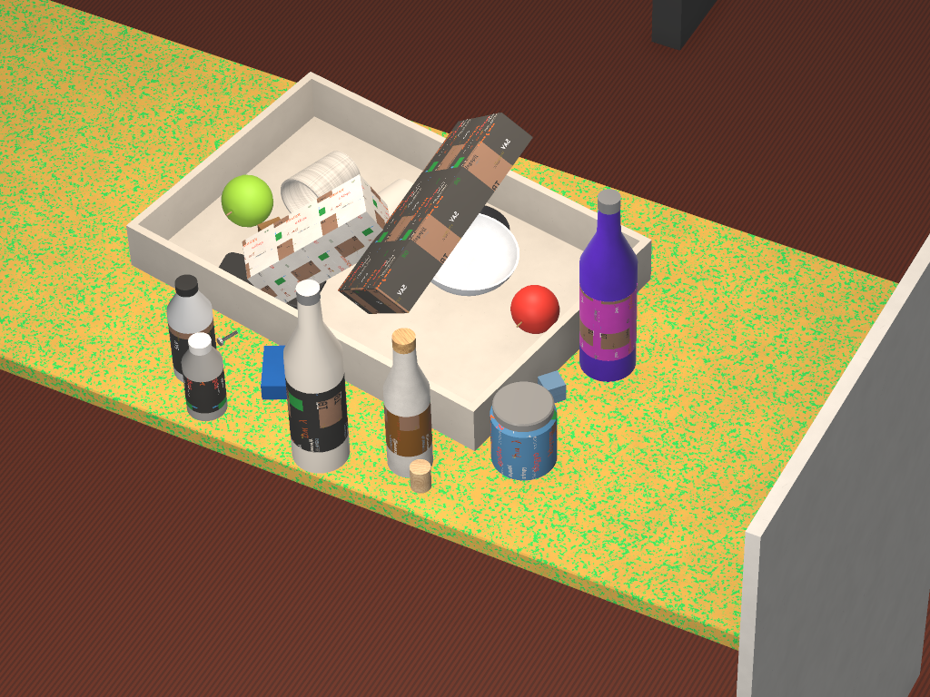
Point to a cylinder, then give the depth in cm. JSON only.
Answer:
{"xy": [420, 476], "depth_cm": 427.7}

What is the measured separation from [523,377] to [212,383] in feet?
1.339

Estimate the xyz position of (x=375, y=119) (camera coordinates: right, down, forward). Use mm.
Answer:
(-127, -327, 4731)

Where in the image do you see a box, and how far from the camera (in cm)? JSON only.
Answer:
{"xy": [315, 240], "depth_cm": 445.2}

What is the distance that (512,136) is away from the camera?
4.322 m

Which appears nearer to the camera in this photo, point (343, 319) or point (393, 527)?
point (343, 319)

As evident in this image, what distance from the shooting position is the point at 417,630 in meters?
5.190

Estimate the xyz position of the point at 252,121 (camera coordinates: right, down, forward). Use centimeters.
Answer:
(-30.2, -32.3, 470.8)

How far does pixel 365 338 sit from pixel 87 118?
62.4 centimetres

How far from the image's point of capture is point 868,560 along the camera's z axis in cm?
452.5

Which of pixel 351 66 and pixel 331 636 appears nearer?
pixel 331 636

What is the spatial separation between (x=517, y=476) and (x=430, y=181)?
417 millimetres

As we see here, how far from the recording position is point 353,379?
443.2 cm

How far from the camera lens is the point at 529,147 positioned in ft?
19.613

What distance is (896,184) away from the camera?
5885 millimetres

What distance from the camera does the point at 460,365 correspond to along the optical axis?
445.8cm

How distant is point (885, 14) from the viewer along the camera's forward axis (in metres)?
6.217

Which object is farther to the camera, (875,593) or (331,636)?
(331,636)

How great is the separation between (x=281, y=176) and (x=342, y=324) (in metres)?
0.316
